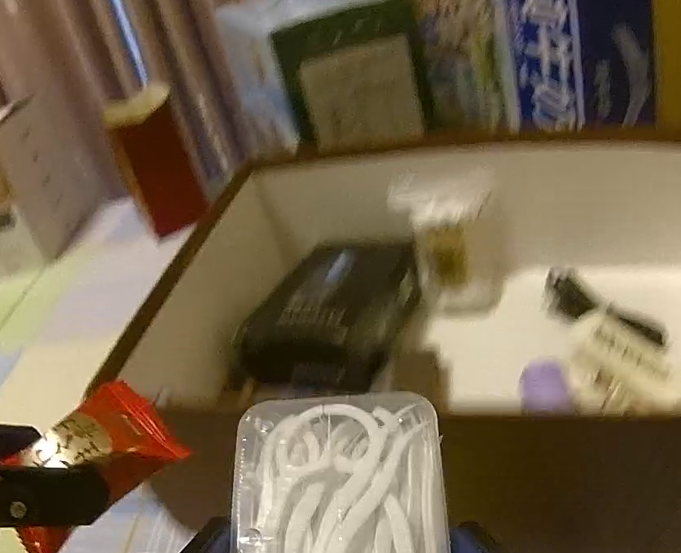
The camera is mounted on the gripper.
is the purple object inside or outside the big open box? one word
Inside

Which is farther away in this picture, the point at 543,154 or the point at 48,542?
The point at 543,154.

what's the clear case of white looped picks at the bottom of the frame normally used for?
They look like dental floss picks, which are used for cleaning between teeth.

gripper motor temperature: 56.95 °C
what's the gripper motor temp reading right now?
56.95 °C

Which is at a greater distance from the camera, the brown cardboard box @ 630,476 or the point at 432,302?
The point at 432,302.

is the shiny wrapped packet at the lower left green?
No, it's red.

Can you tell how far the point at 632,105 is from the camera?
45.9 centimetres.

